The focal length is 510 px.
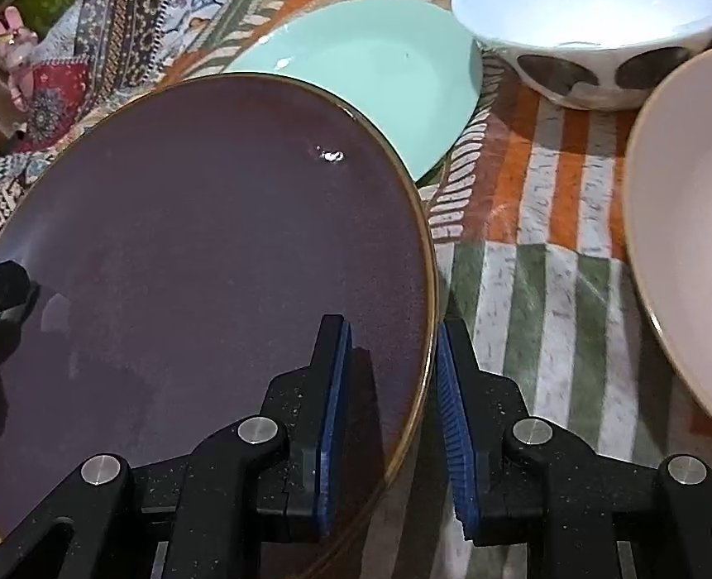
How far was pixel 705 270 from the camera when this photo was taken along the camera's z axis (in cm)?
14.9

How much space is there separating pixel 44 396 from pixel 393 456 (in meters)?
0.13

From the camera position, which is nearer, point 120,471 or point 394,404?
point 120,471

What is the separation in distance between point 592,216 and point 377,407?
0.11m

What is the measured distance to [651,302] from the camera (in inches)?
4.47

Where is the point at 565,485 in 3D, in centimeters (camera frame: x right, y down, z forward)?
(2.9, 2.9, 6.6)

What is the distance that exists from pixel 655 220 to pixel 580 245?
1.53 inches

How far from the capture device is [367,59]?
29.4 cm

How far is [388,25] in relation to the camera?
0.29 m

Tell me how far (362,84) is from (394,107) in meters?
0.03

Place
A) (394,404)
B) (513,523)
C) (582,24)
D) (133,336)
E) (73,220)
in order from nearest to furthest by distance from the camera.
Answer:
1. (513,523)
2. (394,404)
3. (133,336)
4. (73,220)
5. (582,24)

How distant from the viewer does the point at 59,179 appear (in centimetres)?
19.2

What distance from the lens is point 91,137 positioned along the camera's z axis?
190 mm

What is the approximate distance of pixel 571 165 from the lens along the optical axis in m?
0.19

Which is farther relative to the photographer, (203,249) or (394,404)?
(203,249)

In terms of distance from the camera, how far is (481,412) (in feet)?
0.28

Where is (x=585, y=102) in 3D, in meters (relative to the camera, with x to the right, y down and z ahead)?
(0.095, -0.075, 0.186)

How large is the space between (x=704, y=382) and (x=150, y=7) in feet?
3.05

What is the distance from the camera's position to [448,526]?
0.520 ft

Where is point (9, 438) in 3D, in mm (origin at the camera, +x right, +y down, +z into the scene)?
(-127, 60, 152)

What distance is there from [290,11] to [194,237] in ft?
0.94

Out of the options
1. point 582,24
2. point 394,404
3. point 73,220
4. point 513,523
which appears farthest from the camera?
point 582,24

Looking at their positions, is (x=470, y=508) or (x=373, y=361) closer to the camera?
(x=470, y=508)
